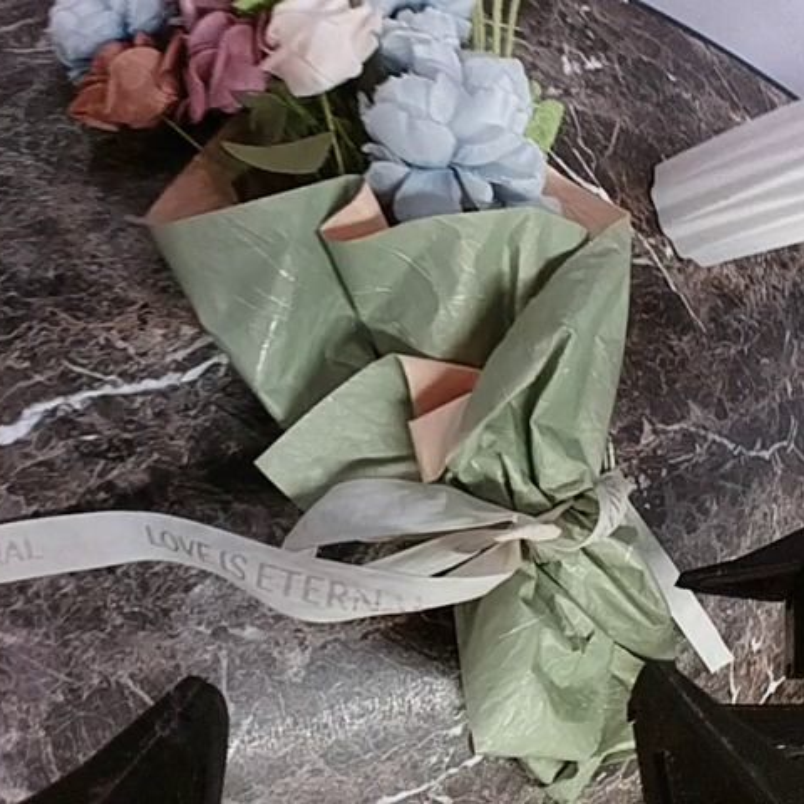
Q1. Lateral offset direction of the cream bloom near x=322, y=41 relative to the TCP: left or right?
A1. left

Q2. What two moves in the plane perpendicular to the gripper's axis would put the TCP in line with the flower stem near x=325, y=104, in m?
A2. left by 0.039; up by 0.111

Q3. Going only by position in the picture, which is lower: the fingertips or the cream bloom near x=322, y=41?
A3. the fingertips

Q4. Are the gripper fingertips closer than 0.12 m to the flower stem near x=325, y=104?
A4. no

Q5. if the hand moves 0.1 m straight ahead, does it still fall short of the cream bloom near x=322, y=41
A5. yes

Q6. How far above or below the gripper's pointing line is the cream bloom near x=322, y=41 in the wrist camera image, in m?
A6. up by 0.133

